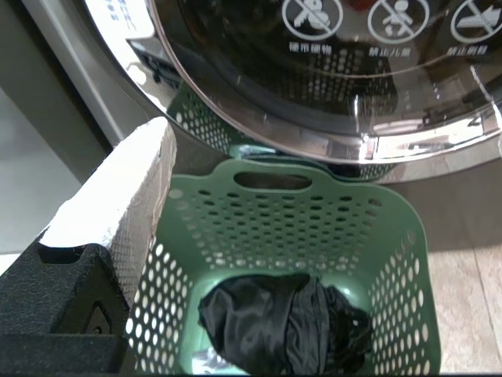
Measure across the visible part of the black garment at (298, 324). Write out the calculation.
Actual size ~ 27.5 cm
Opposite edges: (200, 324), (370, 324)
Size in pixels = 370 - 200 = 170 px
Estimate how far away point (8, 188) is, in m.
0.619
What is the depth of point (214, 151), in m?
0.523
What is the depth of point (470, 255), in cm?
80.9
